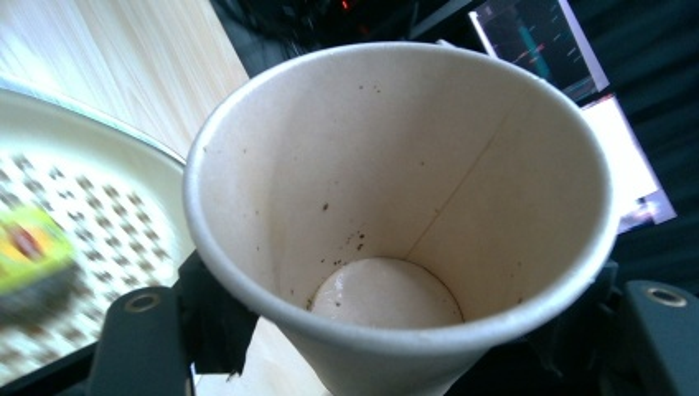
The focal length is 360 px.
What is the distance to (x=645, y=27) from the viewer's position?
4.907ft

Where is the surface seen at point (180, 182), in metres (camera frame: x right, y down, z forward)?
(-0.098, -0.009, 0.208)

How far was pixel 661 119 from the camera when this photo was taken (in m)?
1.579

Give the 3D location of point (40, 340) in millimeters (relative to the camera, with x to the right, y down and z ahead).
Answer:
(-129, 60, 149)

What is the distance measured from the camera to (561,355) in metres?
0.074

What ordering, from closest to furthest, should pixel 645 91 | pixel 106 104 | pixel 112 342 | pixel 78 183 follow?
pixel 112 342, pixel 78 183, pixel 106 104, pixel 645 91

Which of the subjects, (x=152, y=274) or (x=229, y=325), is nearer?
(x=229, y=325)

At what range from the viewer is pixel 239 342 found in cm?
7.5

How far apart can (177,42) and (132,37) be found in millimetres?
54

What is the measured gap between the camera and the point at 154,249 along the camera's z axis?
200 mm

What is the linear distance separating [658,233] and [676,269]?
20.8cm

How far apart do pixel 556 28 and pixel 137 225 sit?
190.0 centimetres

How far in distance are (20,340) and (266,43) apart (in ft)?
6.013

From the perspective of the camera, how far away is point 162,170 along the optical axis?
204 millimetres

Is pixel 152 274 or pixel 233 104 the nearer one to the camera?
pixel 233 104

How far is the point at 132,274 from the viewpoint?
186mm

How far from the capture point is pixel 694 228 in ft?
5.442

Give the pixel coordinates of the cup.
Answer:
(396, 223)
